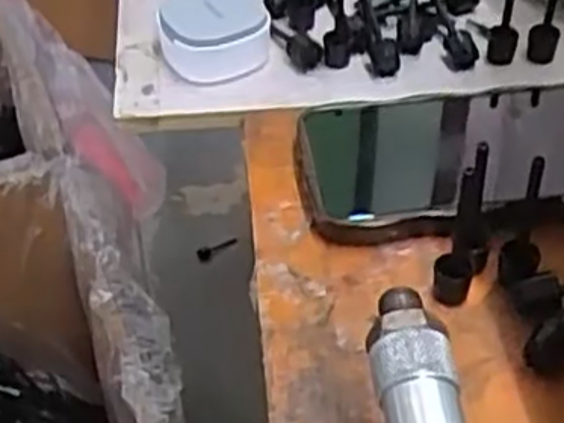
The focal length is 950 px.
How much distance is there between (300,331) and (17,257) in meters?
0.559

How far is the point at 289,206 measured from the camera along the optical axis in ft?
1.364

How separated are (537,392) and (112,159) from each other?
0.763 m

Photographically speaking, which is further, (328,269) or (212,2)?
(212,2)

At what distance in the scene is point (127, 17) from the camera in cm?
53.6

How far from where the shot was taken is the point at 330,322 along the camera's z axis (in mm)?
372

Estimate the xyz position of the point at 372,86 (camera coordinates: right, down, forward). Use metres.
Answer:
(0.044, -0.061, 0.461)

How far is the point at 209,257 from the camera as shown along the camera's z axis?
136.4 cm

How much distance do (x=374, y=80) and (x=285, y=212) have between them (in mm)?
96

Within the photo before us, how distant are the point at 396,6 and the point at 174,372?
304 millimetres

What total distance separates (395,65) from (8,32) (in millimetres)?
672

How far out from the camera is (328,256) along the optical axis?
1.303ft

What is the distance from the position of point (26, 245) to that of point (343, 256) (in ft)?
1.744

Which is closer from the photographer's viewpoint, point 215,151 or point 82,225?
point 82,225

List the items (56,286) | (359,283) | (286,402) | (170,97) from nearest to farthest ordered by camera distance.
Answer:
(286,402)
(359,283)
(170,97)
(56,286)

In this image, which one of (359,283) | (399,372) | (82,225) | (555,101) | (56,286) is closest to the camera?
(399,372)

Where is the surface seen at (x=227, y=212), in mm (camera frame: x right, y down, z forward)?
(-85, 1, 1472)

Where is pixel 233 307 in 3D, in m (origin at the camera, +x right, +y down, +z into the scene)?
(-0.070, 0.138, 1.374)

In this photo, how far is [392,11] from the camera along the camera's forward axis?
51.3 cm

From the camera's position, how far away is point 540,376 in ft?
1.148

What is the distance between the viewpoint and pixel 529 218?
394 mm

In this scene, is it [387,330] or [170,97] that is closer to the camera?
[387,330]

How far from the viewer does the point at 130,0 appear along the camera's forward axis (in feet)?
1.771
